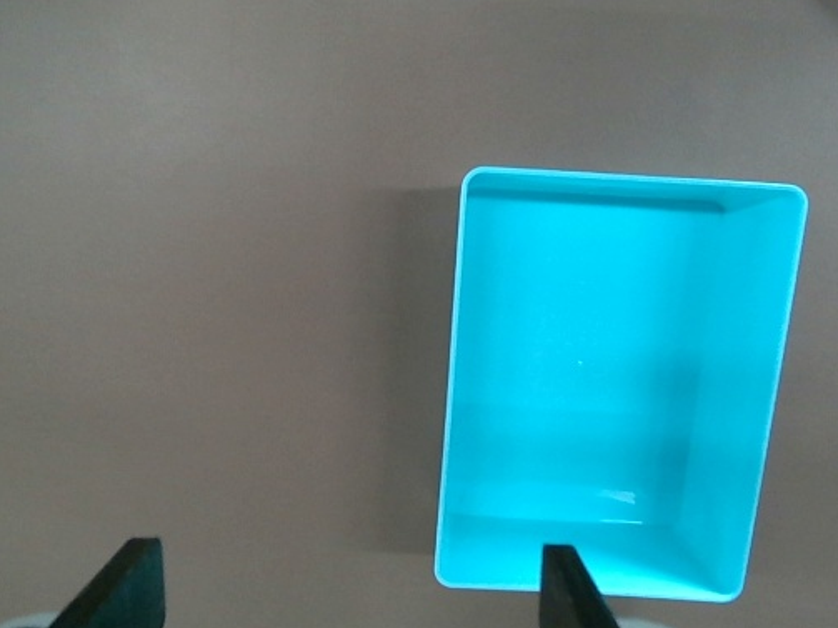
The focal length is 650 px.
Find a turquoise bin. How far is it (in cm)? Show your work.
Pixel: (620, 310)
Edge pixels: (450, 373), (775, 396)
Size in pixels = sqrt((775 - 450)^2 + (396 - 373)^2) = 326 px
True size ≈ 25.3 cm
Depth = focal length * true size / size in pixels = 650 * 25.3 / 326 = 50.4 cm
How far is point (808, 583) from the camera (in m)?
0.602
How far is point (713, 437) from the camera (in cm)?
54.3
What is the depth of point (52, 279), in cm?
56.1
